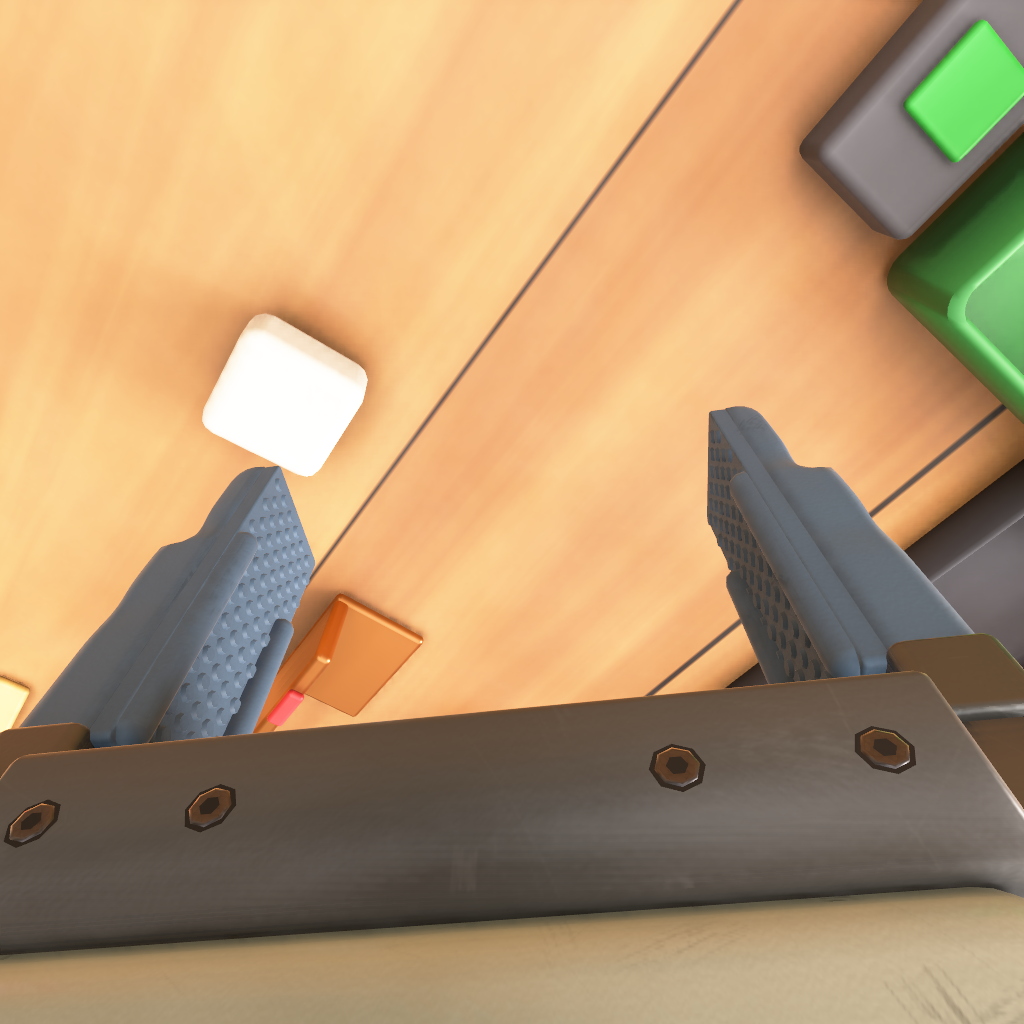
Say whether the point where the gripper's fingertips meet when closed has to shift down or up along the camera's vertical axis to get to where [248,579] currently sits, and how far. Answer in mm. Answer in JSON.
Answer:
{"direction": "down", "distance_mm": 18}

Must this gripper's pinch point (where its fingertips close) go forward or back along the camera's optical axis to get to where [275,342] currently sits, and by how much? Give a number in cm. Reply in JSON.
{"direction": "forward", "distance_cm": 2.3}

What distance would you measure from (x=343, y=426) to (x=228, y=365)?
34mm

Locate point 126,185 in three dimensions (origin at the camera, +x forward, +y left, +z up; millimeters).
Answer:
(175, 102, 86)

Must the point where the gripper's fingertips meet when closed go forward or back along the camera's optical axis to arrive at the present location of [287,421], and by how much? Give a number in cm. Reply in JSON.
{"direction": "forward", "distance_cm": 3.4}

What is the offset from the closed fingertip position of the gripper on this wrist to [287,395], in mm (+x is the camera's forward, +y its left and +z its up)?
(29, 59, 27)

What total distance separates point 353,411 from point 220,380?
0.04 m

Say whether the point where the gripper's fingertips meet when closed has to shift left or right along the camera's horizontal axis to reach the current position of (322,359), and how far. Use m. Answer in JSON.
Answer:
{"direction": "left", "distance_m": 0.049}

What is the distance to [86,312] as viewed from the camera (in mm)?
193

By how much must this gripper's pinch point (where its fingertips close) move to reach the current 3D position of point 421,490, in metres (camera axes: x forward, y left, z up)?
(0.070, 0.027, 0.003)

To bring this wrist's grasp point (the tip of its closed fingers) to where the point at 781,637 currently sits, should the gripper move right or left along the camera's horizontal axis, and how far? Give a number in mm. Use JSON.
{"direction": "right", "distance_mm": 47}

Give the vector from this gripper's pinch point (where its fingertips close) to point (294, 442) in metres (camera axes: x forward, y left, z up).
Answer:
(0.038, 0.059, 0.015)

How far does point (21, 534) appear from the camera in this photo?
235 mm

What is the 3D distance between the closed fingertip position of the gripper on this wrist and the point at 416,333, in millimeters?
68

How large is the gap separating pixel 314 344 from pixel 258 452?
0.116 feet

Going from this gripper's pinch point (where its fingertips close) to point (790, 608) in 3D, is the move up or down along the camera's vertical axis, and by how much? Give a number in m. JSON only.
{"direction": "down", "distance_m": 0.020}

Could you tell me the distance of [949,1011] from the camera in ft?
0.14

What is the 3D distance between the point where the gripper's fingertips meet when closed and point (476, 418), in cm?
6.2

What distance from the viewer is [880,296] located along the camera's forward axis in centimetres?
18.9

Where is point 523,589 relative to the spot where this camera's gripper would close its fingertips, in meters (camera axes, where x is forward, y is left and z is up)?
(0.092, -0.007, -0.033)
